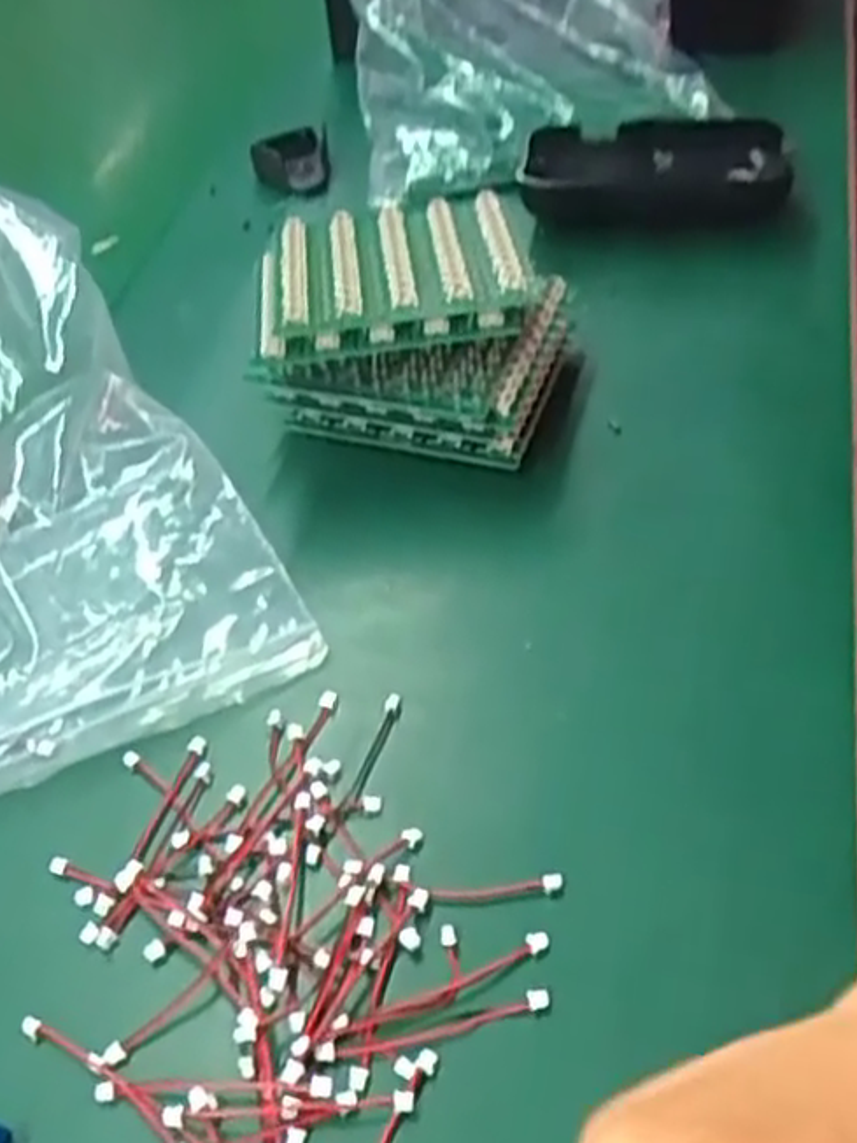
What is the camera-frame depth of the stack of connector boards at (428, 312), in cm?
43.2
